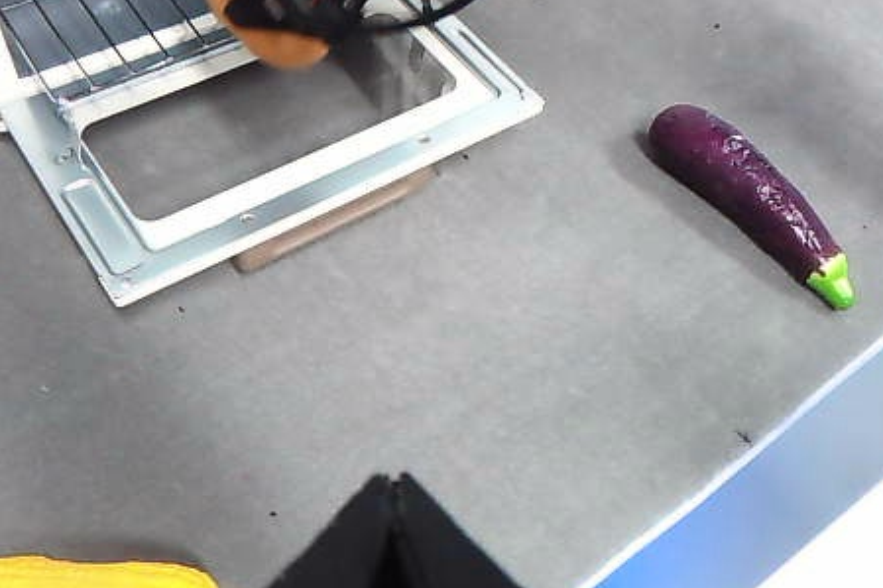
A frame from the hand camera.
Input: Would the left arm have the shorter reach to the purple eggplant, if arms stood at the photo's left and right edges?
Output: No
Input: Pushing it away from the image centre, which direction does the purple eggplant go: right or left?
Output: Right
